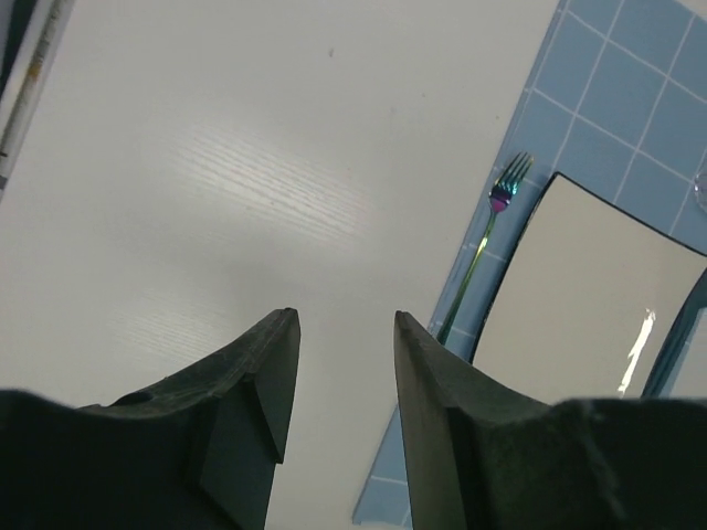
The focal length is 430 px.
**Question:** The surface at <35, 70> from the surface at <306, 19>, distance, in cm?
**Answer:** 21.7cm

**Question:** Which is nearer in depth, the surface at <306, 19> or the surface at <243, 505>?
**Answer:** the surface at <243, 505>

**Question:** Say which is nearer to the lens: the surface at <114, 262> or the surface at <655, 168>.
**Answer:** the surface at <114, 262>

**Question:** Given the surface at <35, 70> and the surface at <655, 175>, return the one closer to the camera.
**Answer:** the surface at <35, 70>

